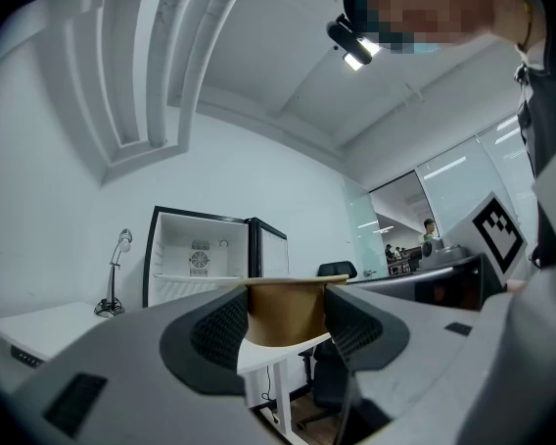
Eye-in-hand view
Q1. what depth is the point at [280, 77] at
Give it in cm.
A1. Maybe 133.7 cm.

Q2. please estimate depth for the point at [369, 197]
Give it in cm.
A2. Around 247.2 cm.

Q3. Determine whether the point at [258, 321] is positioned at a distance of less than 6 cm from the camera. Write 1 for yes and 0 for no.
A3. 0

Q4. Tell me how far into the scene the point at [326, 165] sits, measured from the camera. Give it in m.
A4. 2.233 m.

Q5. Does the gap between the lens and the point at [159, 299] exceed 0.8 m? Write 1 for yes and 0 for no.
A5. 0

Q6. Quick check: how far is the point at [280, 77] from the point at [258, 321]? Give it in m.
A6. Estimated: 2.203 m.

